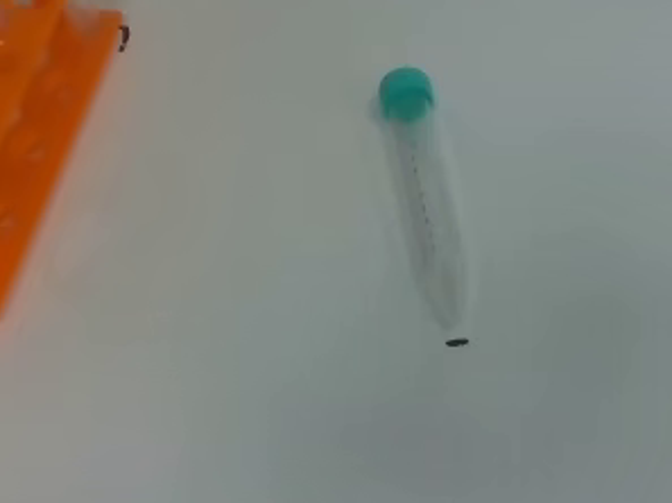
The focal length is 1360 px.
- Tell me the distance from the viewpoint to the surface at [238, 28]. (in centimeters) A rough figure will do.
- Roughly 59 cm.
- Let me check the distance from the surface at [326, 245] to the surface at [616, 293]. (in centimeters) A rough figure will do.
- Roughly 11 cm.
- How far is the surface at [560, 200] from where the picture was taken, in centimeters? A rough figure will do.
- Roughly 50 cm.
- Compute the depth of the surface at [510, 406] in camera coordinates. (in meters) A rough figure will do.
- Roughly 0.45 m.
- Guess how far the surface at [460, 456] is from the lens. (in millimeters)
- Roughly 435 mm.
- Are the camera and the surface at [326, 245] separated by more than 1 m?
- Nope.
